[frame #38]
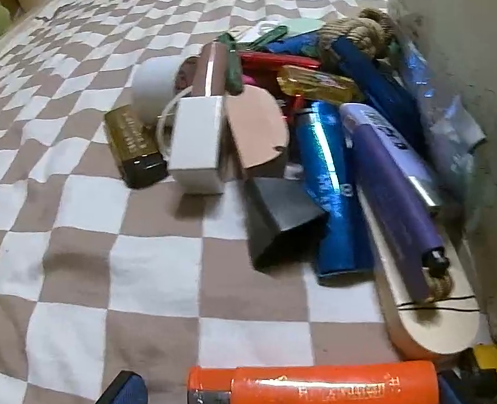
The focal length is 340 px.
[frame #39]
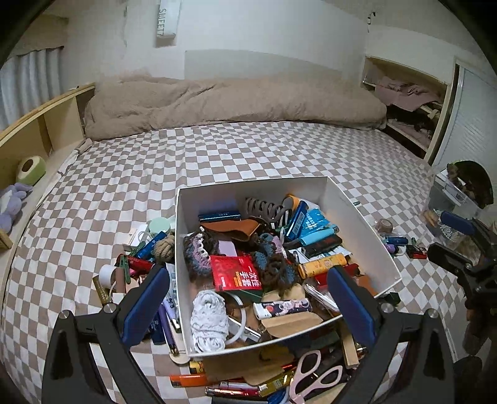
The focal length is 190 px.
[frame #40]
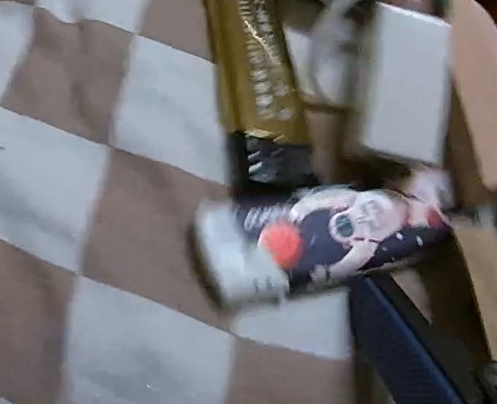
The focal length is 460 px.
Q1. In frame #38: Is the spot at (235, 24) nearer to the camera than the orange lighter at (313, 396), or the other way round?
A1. It's the orange lighter at (313, 396).

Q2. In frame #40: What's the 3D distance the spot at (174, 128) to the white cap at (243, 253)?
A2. Around 4.1cm.

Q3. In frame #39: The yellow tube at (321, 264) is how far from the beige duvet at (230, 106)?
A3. Close to 87.8cm.

